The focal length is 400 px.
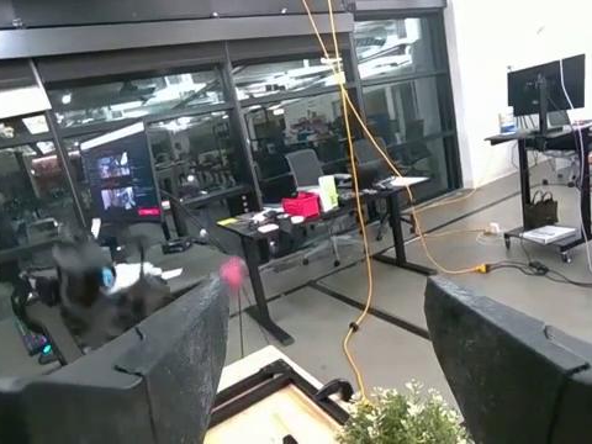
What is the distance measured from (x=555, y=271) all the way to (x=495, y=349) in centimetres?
352.1

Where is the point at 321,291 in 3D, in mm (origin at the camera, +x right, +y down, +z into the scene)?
(222, 607, 3485)

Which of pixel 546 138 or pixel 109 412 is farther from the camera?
pixel 546 138

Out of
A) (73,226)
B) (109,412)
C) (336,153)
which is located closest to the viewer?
(109,412)

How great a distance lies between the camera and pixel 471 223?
441.0cm

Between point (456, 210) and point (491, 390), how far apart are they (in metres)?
5.304

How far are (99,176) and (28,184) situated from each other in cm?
229.6

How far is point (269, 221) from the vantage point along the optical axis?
269.1 centimetres

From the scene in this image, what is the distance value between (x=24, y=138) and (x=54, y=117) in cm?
28.3

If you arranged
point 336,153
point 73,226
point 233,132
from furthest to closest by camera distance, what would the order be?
1. point 336,153
2. point 233,132
3. point 73,226

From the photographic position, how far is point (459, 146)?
5.647 metres

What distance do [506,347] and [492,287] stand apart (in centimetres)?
326.2

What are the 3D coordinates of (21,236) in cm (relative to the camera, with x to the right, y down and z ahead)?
(-221.8, 11.4, 320.1)

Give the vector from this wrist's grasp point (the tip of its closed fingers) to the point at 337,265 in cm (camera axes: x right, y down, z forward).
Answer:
(39.9, 41.3, 383.9)

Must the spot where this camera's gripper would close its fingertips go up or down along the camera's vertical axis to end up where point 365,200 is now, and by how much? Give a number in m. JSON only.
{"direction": "up", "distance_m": 0.178}

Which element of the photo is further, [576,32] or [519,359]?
[576,32]

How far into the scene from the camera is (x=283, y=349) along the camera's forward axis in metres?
2.695

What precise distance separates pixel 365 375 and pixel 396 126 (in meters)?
3.741

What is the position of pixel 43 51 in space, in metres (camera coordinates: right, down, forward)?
(-1.886, -1.277, 2.955)

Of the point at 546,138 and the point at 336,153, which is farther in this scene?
the point at 336,153

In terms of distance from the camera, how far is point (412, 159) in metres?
5.382

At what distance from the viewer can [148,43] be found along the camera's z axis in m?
3.337

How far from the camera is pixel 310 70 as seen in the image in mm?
4347

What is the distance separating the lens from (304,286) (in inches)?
143.41

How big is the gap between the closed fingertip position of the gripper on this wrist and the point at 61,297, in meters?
0.541

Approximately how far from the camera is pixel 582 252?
321.0 centimetres

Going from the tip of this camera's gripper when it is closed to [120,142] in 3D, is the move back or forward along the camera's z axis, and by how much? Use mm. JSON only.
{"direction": "forward", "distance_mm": 1178}
